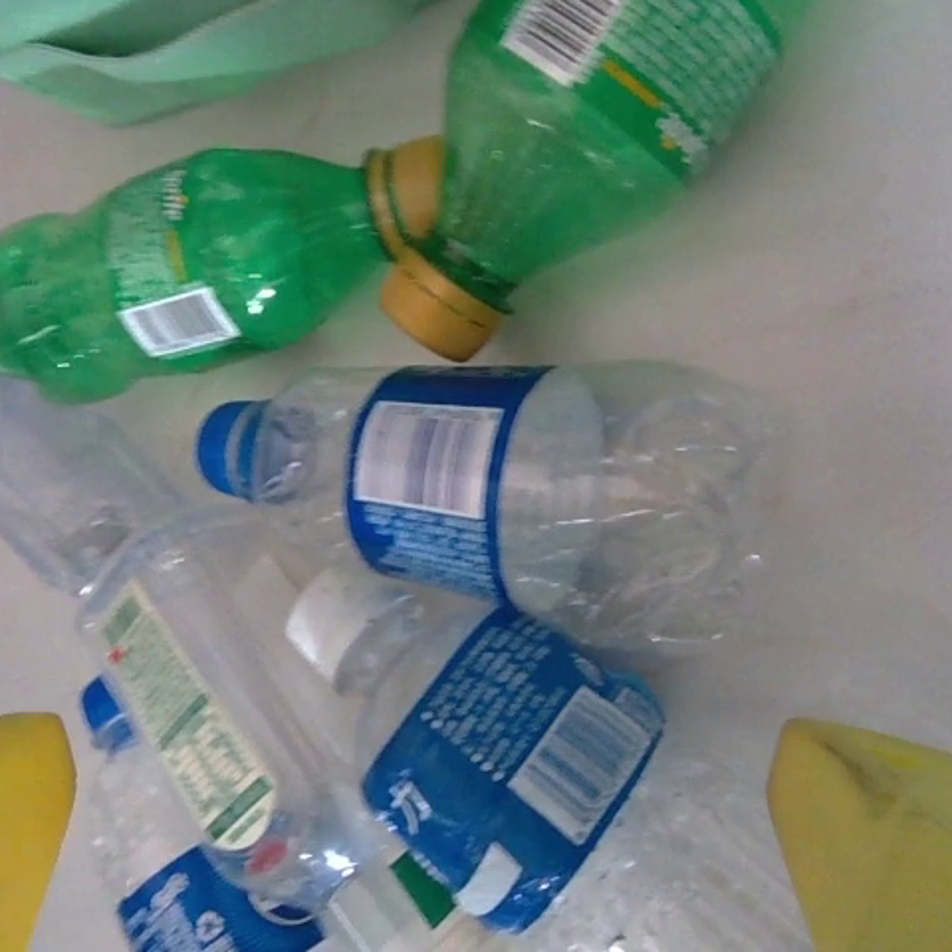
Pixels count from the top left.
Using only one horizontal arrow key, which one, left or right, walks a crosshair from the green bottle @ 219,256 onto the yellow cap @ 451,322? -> right
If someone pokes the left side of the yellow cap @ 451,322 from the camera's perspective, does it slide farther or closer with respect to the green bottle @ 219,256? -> farther
